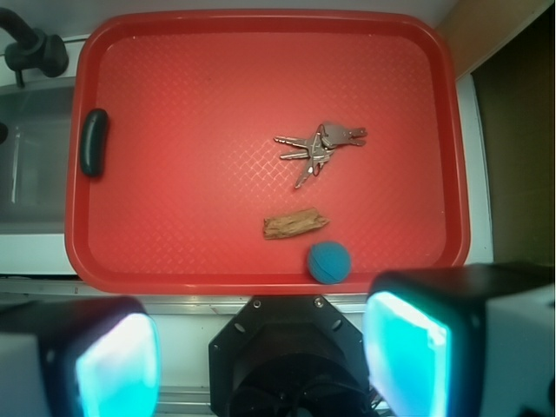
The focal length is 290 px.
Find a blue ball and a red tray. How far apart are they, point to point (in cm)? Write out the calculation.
Blue ball: pixel (330, 262), depth: about 26.1 cm
Red tray: pixel (173, 53), depth: about 30.7 cm
Offset across the image: about 27.3 cm
Depth offset = 30.7 - 26.1 = 4.6 cm
Distance = sqrt(offset across the image^2 + depth offset^2) = sqrt(27.3^2 + 4.6^2) = 27.7 cm
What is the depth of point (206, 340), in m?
0.282
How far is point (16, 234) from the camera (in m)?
0.289
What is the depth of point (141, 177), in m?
0.293
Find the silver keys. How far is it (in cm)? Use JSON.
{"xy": [318, 145], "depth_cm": 29.9}
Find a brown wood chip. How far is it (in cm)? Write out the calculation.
Position in the image: (295, 224)
Edges: (264, 231), (324, 217)
Apparent size = sqrt((324 - 264)^2 + (231 - 217)^2) = 62 px
Actual size: about 6.3 cm
Distance = focal length * actual size / apparent size = 290 * 6.3 / 62 = 29.5 cm
